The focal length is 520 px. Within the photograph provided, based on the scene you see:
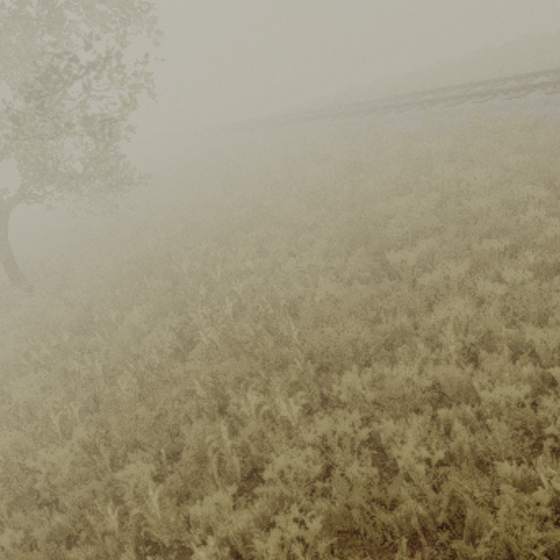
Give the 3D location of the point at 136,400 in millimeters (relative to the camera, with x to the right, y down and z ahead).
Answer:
(-1901, 1594, 6665)

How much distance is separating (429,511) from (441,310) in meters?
2.71

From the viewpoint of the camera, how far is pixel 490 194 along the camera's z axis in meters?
9.58

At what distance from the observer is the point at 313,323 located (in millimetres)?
7637

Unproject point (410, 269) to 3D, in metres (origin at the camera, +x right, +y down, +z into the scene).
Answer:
(2.01, -0.14, 8.47)

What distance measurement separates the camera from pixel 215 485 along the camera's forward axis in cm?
523

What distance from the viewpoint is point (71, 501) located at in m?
5.74

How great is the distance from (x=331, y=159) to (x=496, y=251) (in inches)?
419

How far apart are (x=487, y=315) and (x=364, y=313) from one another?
162cm

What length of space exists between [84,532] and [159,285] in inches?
282

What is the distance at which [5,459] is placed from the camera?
246 inches

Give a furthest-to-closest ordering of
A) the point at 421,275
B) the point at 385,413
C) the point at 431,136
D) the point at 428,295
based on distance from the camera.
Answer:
the point at 431,136 → the point at 421,275 → the point at 428,295 → the point at 385,413

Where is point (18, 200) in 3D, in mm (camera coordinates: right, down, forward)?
(-7690, -2300, 14946)

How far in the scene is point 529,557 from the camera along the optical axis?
3982 mm

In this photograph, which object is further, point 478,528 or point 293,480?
point 293,480

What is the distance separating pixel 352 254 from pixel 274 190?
6251 mm

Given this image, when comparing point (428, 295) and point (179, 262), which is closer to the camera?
point (428, 295)

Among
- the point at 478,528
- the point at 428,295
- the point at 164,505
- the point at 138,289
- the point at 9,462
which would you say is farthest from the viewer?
the point at 138,289

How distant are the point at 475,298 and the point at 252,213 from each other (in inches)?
325

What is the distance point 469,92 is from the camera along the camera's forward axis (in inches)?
751

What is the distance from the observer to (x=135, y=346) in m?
8.68

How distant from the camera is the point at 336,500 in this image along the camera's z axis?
426 cm

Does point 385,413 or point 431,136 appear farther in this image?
point 431,136
